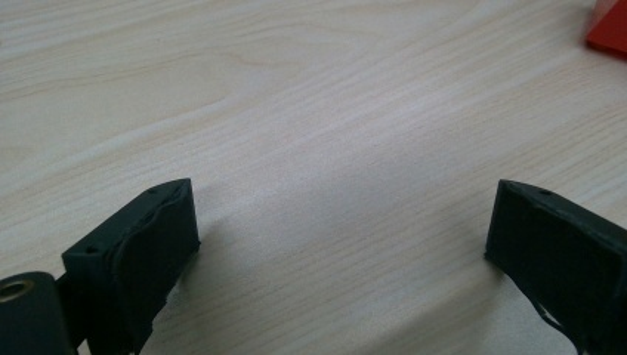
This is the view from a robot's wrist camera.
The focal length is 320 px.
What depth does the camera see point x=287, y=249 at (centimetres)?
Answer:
Point x=287, y=249 is at a depth of 9.9 cm.
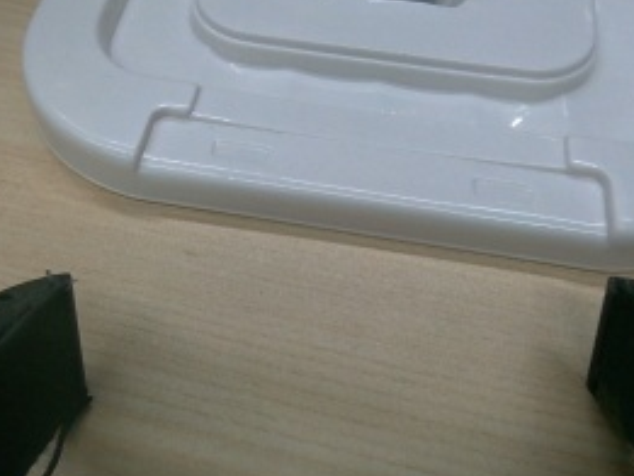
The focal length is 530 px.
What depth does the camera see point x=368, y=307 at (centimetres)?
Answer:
Point x=368, y=307 is at a depth of 10.3 cm.
